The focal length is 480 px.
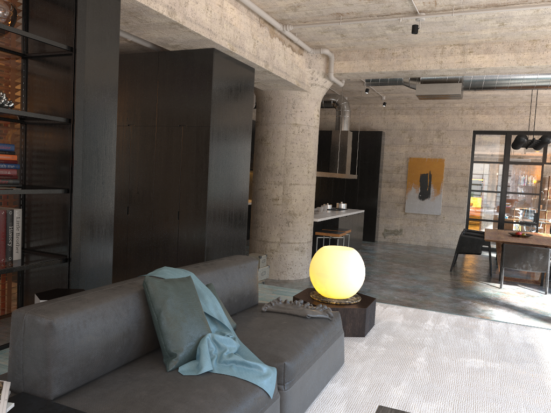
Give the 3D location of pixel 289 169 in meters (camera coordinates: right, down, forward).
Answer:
(0.23, -0.60, 7.61)

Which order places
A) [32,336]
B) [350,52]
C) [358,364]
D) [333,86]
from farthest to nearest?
[333,86], [350,52], [358,364], [32,336]

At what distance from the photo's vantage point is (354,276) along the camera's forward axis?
3.78m

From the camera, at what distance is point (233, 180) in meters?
5.78

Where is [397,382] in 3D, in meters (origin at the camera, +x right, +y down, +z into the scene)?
(0.75, 1.08, 2.92)

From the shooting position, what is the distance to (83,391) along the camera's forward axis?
1821mm

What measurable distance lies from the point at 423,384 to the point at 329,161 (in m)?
10.8

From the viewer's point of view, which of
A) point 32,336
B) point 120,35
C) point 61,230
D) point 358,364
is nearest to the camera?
point 32,336

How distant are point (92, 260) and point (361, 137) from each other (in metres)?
10.3

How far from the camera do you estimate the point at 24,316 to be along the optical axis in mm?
1736

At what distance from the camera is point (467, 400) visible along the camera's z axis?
8.90 feet

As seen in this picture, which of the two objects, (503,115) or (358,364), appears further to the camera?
(503,115)

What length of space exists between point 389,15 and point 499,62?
1909 millimetres

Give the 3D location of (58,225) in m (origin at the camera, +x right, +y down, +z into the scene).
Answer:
(-1.66, 0.15, 3.66)

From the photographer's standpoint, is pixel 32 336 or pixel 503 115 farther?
pixel 503 115

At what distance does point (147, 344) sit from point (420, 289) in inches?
242

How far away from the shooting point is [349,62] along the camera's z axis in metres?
7.35

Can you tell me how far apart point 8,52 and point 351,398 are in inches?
135

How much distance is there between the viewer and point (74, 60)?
3437 mm

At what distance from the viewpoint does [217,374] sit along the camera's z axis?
1.99 metres

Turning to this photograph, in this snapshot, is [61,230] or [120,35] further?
[120,35]

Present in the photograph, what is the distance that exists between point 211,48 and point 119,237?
8.15ft

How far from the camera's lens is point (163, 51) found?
17.8ft
